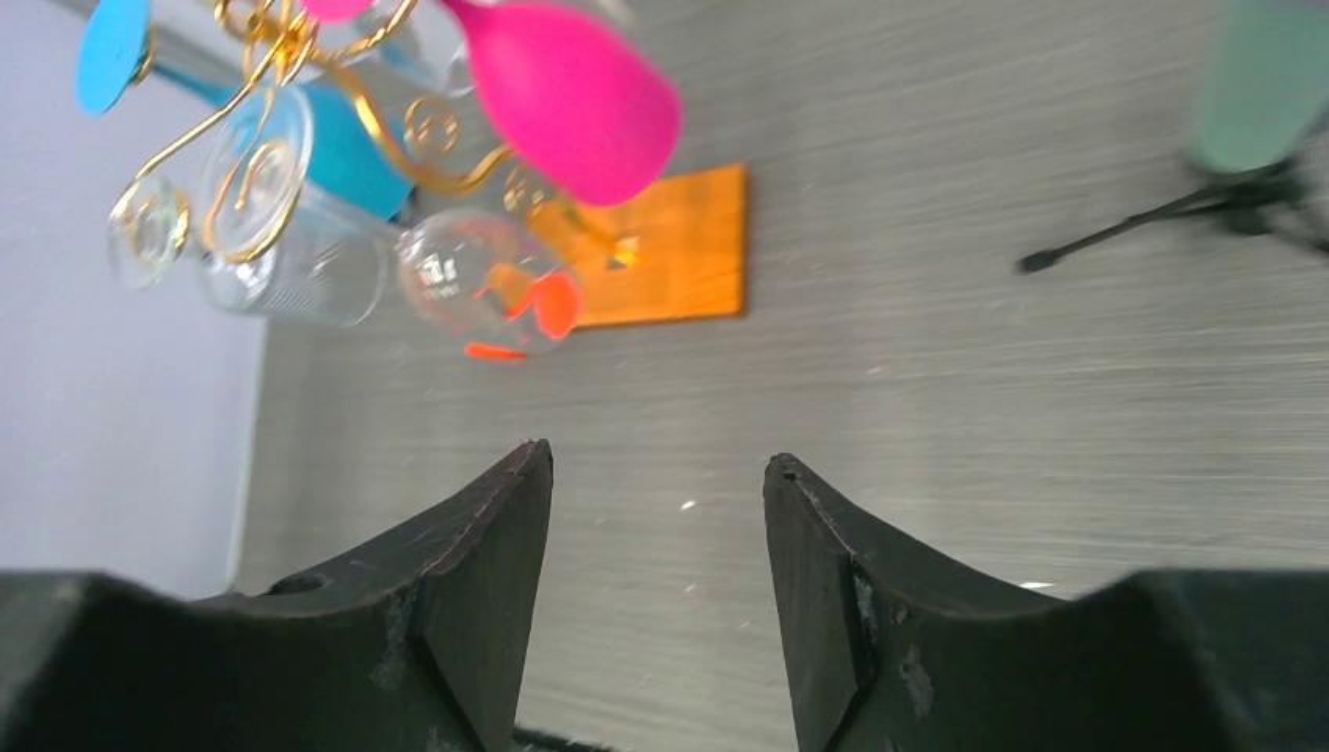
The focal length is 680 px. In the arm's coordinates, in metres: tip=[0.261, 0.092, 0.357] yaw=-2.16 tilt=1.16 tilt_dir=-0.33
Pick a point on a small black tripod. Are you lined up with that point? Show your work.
Small black tripod: at (1243, 199)
Where the gripper would land if lowered straight down: (927, 499)
Offset right in the image ≈ 0.181 m
Offset up in the image ≈ 0.161 m
Image right, in the arm's axes = (cos(yaw), sin(yaw)) = (cos(-2.16), sin(-2.16)) = (-0.556, -0.831)
Image up, in the arm's axes = (-sin(yaw), cos(yaw)) = (0.831, -0.556)
Move = offset right × image right + offset up × image up = 0.181 × (-0.556, -0.831) + 0.161 × (0.831, -0.556) = (0.033, -0.240) m
New position = tip + move = (0.261, 0.092) + (0.033, -0.240) = (0.294, -0.148) m
Length of the move = √(0.033² + (-0.240)²) = 0.242 m
Lined up (within 0.02 m)? 0.242 ≥ 0.02, so no
